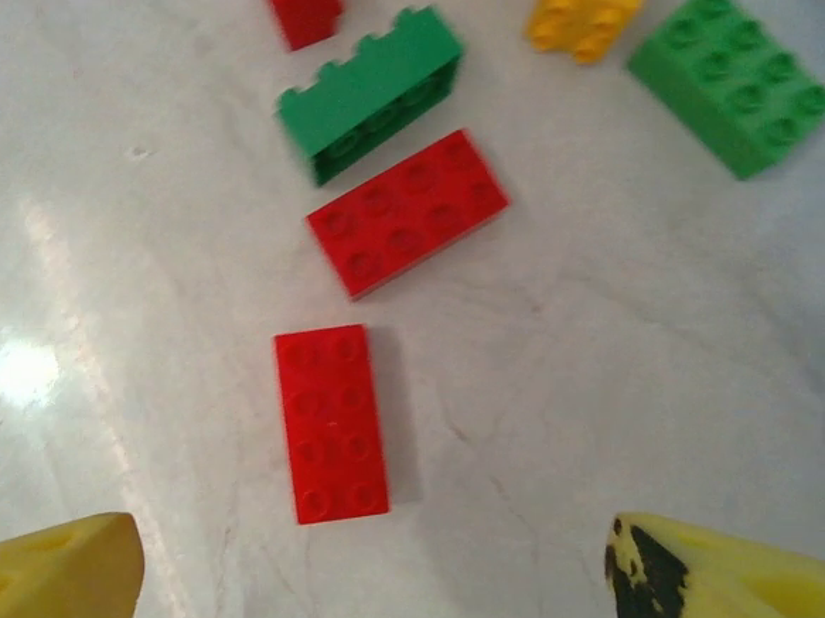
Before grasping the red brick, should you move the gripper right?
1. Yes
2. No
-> 2
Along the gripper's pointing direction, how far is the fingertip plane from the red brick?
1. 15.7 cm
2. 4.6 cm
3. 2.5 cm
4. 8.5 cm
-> 4
